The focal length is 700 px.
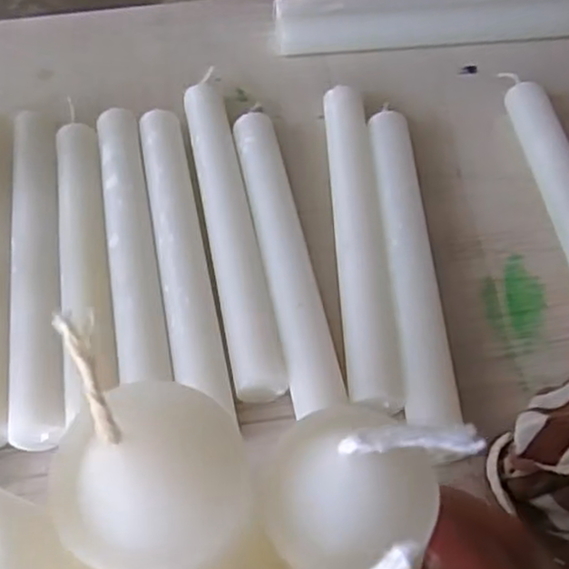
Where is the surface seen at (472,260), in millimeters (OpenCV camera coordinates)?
(120, -15, 444)

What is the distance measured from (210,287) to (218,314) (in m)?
0.019

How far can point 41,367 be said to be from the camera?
0.383m

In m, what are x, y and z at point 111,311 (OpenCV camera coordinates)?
(-0.100, 0.016, 0.406)

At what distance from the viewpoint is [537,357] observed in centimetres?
40.1

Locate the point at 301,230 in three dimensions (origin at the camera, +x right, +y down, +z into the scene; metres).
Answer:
(0.011, -0.034, 0.443)

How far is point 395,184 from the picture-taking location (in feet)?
1.499

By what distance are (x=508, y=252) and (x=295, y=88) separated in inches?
8.52

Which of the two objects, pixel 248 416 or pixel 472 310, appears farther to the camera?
pixel 472 310

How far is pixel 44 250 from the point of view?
1.422 feet

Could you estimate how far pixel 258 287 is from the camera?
1.377 ft

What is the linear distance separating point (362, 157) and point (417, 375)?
16.8 centimetres

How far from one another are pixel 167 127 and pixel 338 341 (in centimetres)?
20.9

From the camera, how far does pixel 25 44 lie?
0.588m

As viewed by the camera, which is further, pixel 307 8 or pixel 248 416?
pixel 307 8

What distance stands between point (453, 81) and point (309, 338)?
0.912 feet

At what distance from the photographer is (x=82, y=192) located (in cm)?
46.1

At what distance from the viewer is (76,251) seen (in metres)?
0.433

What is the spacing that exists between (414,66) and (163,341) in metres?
0.320

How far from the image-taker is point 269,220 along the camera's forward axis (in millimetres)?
439

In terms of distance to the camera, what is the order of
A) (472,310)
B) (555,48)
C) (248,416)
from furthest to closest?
(555,48)
(472,310)
(248,416)

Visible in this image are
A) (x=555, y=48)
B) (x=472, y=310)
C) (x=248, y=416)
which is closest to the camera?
(x=248, y=416)

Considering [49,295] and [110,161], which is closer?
[49,295]
